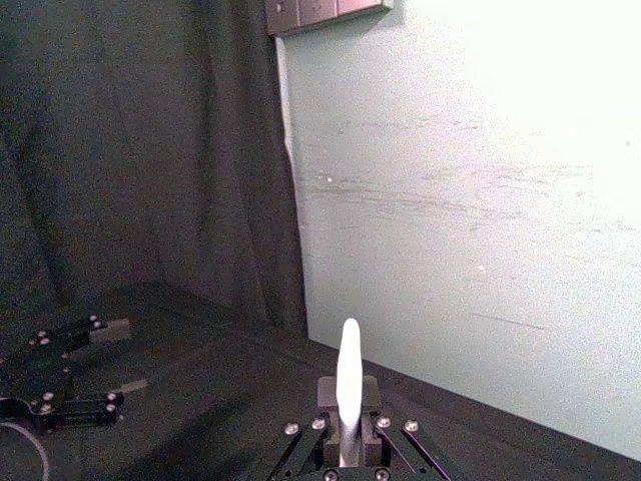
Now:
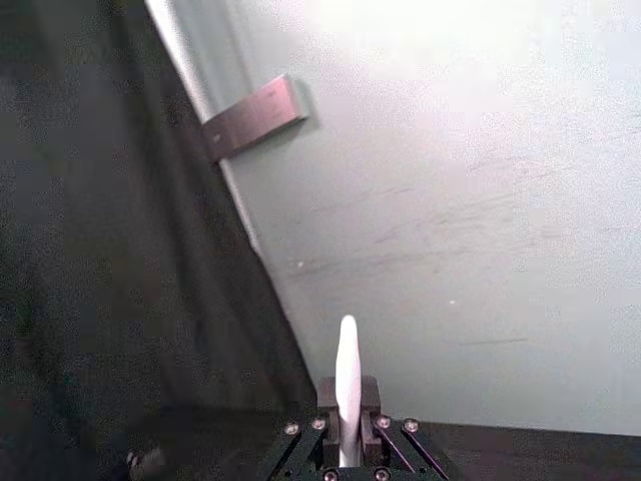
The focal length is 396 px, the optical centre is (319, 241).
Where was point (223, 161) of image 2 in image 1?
[279, 39]
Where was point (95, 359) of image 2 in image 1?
[91, 213]
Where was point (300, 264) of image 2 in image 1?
[330, 179]
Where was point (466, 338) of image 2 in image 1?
[482, 308]
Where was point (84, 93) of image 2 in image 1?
out of view
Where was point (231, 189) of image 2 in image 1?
[278, 76]
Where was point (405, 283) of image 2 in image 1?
[436, 231]
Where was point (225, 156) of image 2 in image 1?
[282, 34]
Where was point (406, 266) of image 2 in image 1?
[444, 213]
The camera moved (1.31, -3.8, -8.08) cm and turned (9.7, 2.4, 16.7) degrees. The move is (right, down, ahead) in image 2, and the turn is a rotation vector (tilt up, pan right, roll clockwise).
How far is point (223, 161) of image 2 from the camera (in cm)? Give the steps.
Same point in image 1: (279, 39)
Lens distortion: small
With the camera's turn undone = (279, 39) rotated by (-9.7, -2.4, -16.7) degrees = (222, 136)
Shift in y = 136 - 161 = -25 px
Pixels from centre = 136 - 241 = -105 px
Depth = (focal length × move down - pixels from centre × move ahead) / shift = (396 × (-3.8) - (-105) × (-8.08)) / (-25) = (-1504.8 - 848.4) / (-25) = -2353.2 / (-25) = 94.1 cm
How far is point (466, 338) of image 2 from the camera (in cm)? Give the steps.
Same point in image 1: (482, 308)
Lens distortion: small
With the camera's turn undone = (482, 308) rotated by (-9.7, -2.4, -16.7) degrees = (490, 328)
Shift in x = 490 - 466 = 24 px
Pixels from centre = 490 - 319 = 171 px
Depth = (focal length × move right - pixels from centre × move ahead) / shift = (396 × 1.31 - 171 × (-8.08)) / 24 = (518.76 - (-1381.68)) / 24 = 1900.44 / 24 = 79.2 cm
